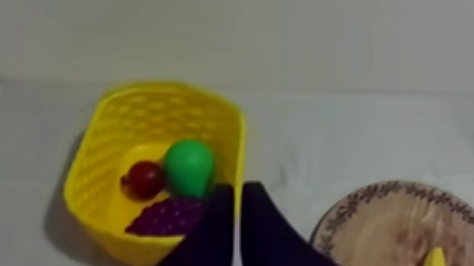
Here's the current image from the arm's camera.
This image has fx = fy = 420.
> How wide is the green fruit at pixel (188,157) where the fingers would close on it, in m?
0.066 m
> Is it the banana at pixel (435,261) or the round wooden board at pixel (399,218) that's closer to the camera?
the banana
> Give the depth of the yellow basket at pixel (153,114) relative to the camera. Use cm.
59.0 cm
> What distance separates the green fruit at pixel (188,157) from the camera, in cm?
54.5 cm
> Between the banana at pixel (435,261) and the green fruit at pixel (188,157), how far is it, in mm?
368 mm
